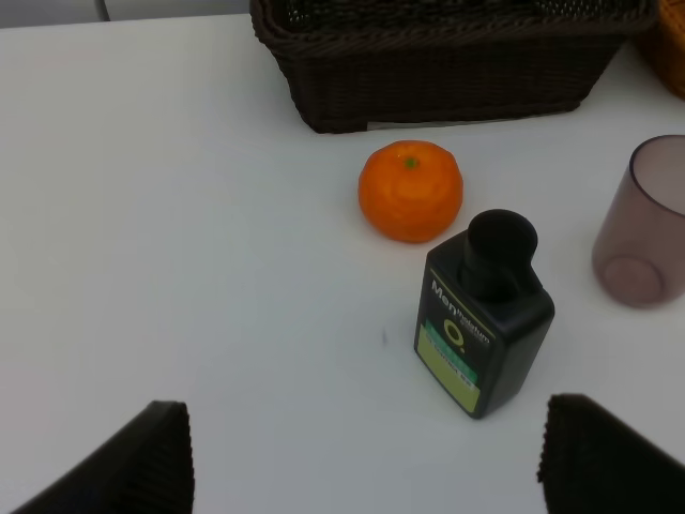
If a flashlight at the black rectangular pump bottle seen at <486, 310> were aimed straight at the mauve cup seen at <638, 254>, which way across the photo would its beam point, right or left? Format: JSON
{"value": "right"}
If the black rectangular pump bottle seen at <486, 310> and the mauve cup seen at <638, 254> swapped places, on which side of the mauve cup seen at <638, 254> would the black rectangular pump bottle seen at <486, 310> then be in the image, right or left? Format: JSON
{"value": "right"}
